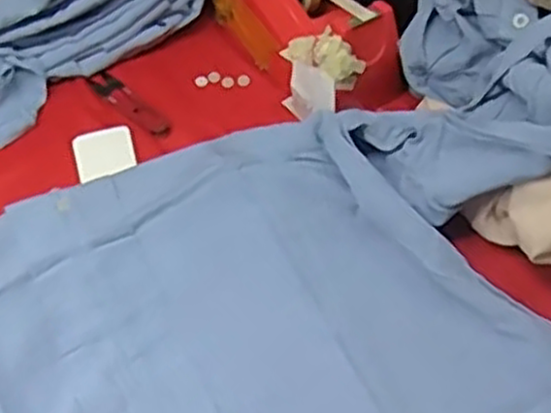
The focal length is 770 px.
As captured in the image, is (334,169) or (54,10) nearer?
(334,169)

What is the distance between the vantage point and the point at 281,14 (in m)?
0.628

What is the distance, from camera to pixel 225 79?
2.213 ft

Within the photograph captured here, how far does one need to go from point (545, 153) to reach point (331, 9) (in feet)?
0.748

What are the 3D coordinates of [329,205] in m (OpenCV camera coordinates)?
(0.039, -0.001, 0.554)

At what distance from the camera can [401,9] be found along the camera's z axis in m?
0.681

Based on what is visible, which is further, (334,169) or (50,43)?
(50,43)

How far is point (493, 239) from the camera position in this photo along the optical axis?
536 mm

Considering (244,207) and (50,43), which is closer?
(244,207)

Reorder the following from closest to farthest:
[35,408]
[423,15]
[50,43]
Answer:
[35,408] → [423,15] → [50,43]

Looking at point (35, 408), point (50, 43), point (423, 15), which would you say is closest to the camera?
point (35, 408)

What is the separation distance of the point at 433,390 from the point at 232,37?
0.371m

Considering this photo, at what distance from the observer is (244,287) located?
0.531 m

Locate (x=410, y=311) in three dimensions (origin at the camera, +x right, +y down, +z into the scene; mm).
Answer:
(89, 69, 509)

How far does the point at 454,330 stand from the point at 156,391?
0.195 metres

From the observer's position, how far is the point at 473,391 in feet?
1.577

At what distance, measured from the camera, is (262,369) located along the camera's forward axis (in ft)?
1.639

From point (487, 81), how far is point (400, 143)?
74 mm

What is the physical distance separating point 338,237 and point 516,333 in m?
0.133

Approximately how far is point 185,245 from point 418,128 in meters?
0.186

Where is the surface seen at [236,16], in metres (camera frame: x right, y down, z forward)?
(-0.036, -0.172, 0.694)

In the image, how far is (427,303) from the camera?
509 mm

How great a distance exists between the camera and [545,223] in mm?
490
